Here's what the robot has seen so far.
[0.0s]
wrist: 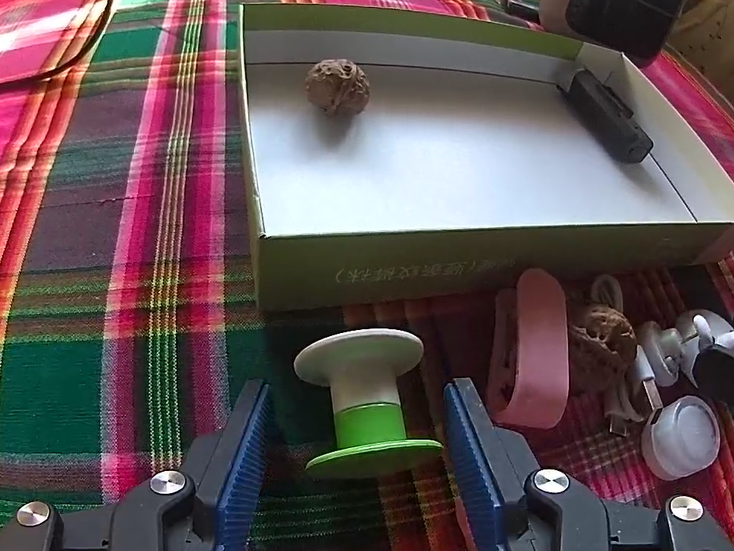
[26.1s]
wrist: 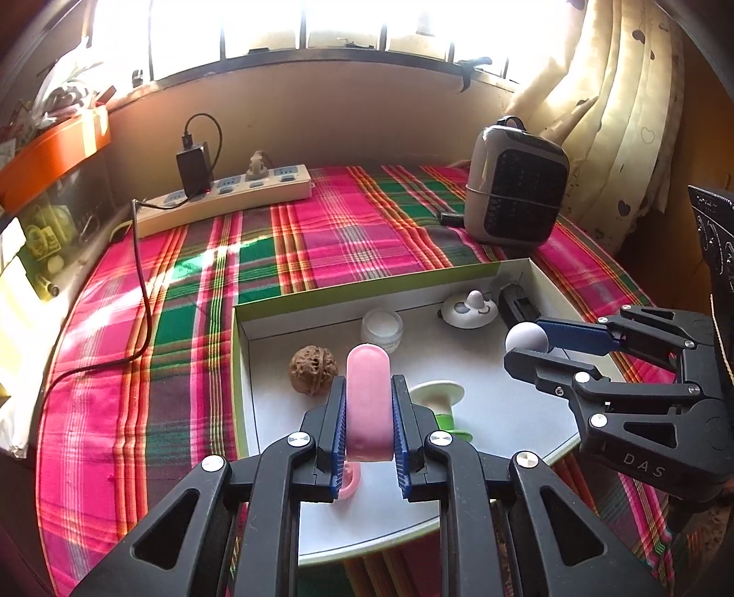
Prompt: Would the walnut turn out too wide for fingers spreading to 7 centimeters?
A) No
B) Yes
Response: A) No

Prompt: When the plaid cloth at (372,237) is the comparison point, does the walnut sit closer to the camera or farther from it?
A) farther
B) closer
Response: B) closer

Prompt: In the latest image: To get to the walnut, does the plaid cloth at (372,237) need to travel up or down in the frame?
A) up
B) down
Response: B) down

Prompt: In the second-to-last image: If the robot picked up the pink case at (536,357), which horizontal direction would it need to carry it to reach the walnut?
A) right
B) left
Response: B) left

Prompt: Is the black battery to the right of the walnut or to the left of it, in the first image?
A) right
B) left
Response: A) right

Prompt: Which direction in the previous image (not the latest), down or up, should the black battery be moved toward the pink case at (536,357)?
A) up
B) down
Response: B) down

